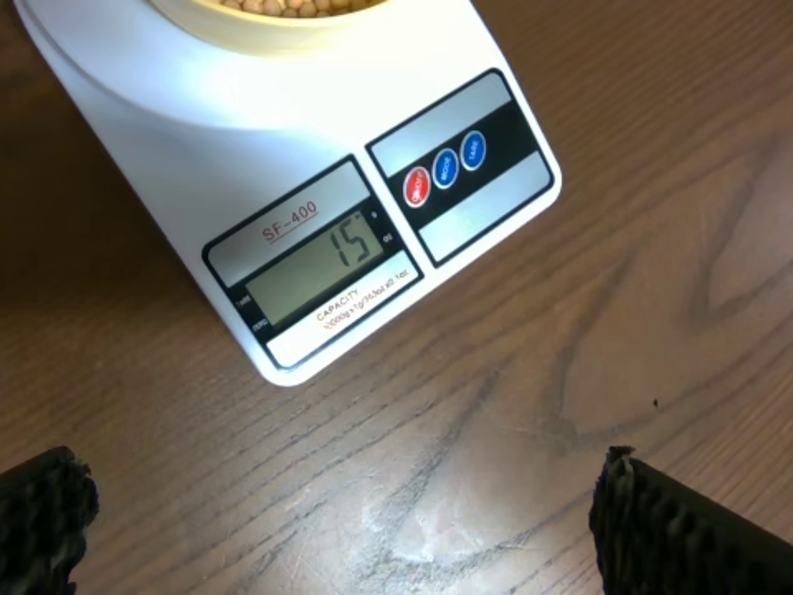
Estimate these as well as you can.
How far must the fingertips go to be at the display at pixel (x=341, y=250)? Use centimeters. That's about 12.0 centimetres.
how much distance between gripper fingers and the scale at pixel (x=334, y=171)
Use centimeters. Roughly 13.3 centimetres.
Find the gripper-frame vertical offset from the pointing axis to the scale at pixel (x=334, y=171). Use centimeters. Move 2.6 centimetres up.
